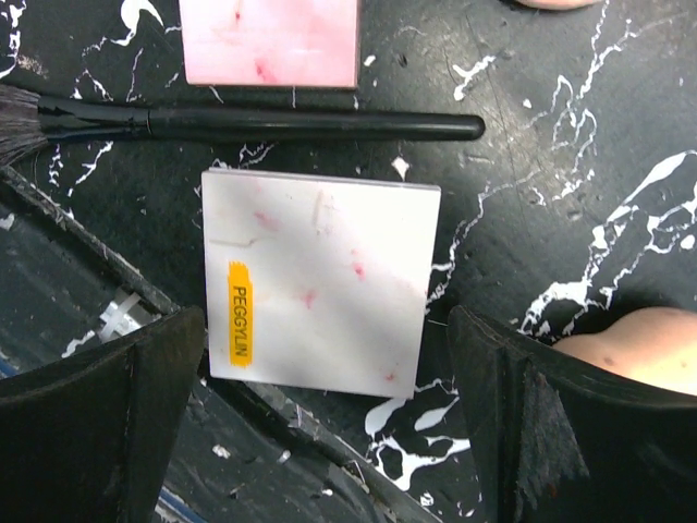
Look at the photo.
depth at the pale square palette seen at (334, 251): 14 cm.
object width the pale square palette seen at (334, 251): 7 cm.
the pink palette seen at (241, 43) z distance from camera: 12 cm.
